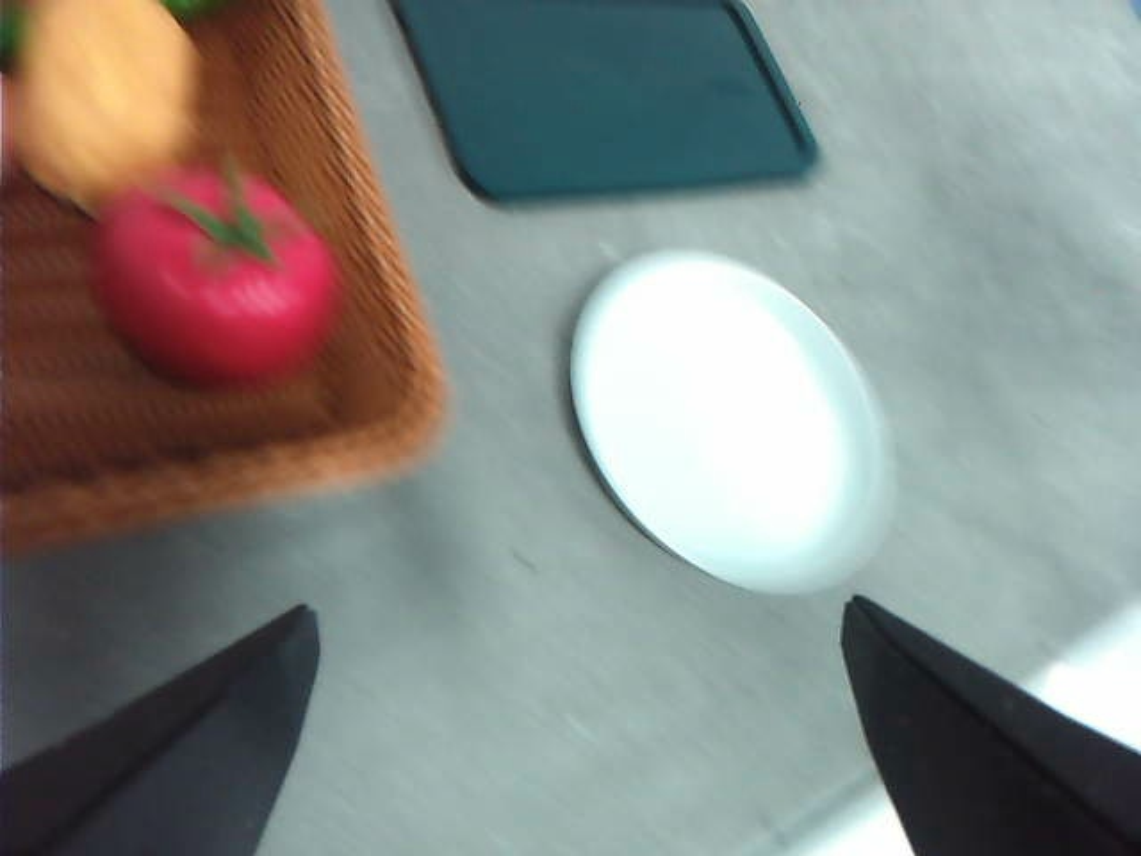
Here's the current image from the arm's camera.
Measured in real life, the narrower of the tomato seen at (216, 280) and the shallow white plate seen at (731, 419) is the tomato.
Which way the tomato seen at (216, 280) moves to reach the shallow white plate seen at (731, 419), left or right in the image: right.
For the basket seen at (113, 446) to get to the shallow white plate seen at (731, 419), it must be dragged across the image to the right.
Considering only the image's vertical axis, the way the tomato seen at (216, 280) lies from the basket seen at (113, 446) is up.
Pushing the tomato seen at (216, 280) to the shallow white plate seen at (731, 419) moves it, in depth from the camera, farther
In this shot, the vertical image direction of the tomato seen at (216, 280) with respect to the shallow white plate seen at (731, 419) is up.
